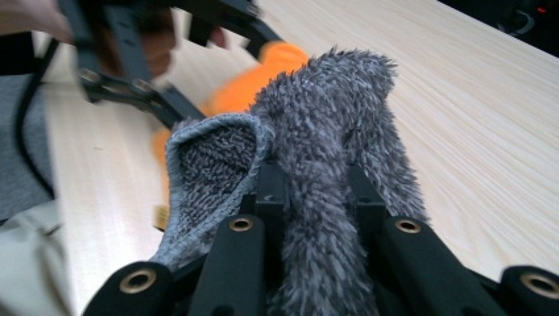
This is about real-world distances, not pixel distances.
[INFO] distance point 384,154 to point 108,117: 247 millimeters.
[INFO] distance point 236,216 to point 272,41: 135 millimeters.
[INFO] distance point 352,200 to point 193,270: 43 millimeters.
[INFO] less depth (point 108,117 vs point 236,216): Point 236,216.
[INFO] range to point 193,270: 67 millimeters.
